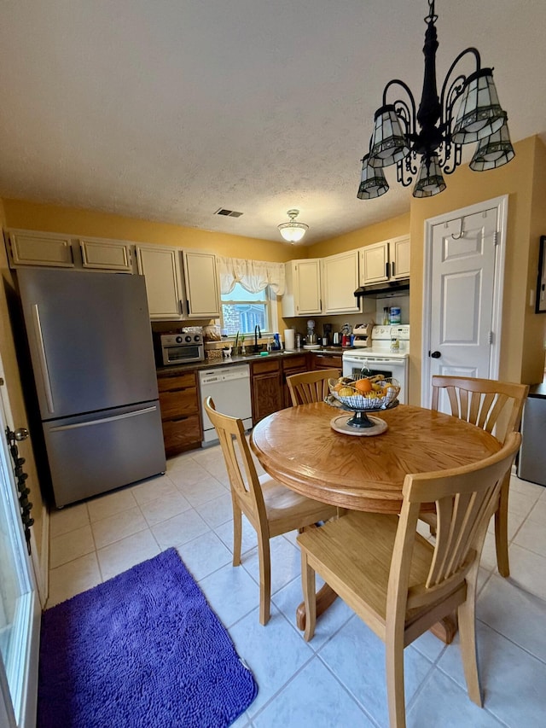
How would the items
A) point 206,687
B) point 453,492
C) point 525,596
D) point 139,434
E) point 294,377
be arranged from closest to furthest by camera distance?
point 453,492 < point 206,687 < point 525,596 < point 294,377 < point 139,434

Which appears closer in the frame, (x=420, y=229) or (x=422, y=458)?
(x=422, y=458)

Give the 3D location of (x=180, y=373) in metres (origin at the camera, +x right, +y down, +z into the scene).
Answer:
(-0.95, 0.10, 3.00)

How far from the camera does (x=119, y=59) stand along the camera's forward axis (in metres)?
1.31

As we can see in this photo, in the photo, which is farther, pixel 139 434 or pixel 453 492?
pixel 139 434

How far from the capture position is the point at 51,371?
6.90 ft

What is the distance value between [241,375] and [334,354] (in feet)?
4.12

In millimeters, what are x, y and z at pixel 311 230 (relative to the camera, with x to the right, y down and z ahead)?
(521, -1787, 3922)

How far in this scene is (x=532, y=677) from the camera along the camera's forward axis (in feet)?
3.51

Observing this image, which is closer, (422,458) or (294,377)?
(422,458)

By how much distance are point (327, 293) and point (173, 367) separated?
2366 millimetres

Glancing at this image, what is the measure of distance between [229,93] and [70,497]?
2.87m

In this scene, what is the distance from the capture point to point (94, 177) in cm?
227

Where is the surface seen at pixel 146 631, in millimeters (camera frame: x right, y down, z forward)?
(-568, 1201, 1310)

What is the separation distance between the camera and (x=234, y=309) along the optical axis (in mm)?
4105

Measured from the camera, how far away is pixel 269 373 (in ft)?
12.2

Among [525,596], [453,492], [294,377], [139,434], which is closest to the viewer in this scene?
[453,492]

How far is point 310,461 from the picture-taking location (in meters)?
1.14

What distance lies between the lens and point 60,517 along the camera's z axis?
7.10 ft

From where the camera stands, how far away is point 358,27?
1232 millimetres

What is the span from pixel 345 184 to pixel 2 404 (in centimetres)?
287

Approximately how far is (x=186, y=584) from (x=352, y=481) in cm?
119

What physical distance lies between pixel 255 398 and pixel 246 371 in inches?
14.2
